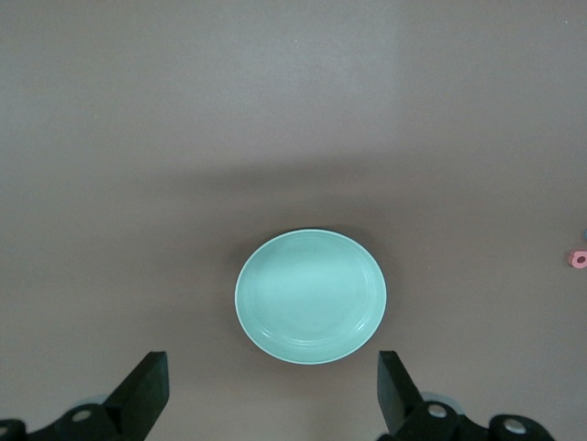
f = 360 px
Input: How far off is the spot at pixel 178,254 from whoever took this picture in cm? No need to be exact. Say it as you would aloud.
Output: forty-seven centimetres
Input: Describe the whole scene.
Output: A round turquoise plate sits on a plain grey-brown surface, with two black gripper fingers reaching in from the bottom corners. A small pink object with a hole in it is at the right edge, and the rest of the surface is mostly bare.
Input: What's the camera depth reading for the green plate near 311,296 in cm? No need to be exact. Say it as you would aloud.
Output: forty-nine centimetres
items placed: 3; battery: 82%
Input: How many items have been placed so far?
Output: So far, 3 items have been placed.
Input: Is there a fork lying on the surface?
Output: No, there isn't.
Input: What distance separates the spot at pixel 294,184 from the camera in cm? No need to be exact. Say it as you would aloud.
Output: forty-five centimetres
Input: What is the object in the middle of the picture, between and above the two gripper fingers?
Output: A turquoise plate.
